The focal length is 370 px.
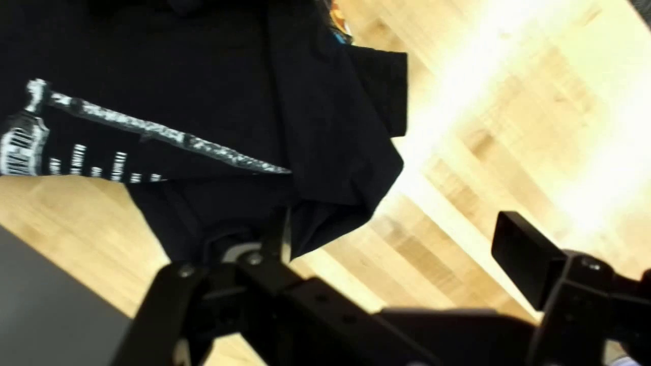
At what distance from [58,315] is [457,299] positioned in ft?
4.915

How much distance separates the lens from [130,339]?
0.080m

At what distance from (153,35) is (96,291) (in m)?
0.276

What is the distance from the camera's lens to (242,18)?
0.998 ft

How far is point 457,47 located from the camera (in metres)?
0.371

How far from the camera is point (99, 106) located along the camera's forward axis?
0.309 m

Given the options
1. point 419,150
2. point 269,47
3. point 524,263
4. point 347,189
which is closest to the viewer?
point 524,263

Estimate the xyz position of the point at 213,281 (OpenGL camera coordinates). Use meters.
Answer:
(-0.033, -0.029, -0.109)

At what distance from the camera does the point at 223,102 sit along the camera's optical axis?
0.317 meters

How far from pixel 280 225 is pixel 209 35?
23.3 centimetres

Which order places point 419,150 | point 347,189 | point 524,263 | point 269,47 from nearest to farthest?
point 524,263, point 269,47, point 347,189, point 419,150

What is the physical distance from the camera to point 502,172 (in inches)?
16.00

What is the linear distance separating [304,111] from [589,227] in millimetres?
359

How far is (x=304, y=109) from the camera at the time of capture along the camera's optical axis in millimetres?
313

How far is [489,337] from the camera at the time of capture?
0.086m

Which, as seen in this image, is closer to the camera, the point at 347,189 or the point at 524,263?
the point at 524,263

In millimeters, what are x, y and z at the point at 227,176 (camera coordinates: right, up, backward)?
(-92, 6, -351)

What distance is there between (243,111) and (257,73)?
34 mm

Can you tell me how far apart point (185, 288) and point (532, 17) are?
410mm

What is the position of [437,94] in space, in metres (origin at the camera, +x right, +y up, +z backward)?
(0.114, 0.090, -0.381)

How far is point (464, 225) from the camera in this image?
1.369 feet

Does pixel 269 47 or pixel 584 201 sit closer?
pixel 269 47

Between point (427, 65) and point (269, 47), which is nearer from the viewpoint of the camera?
point (269, 47)
